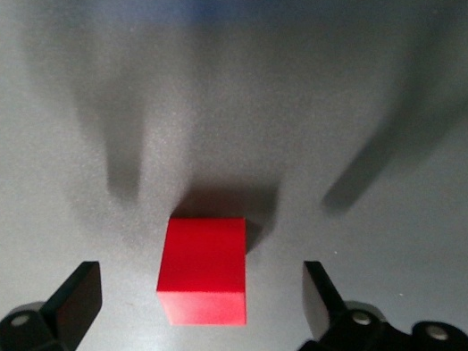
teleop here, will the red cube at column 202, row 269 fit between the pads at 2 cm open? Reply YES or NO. NO
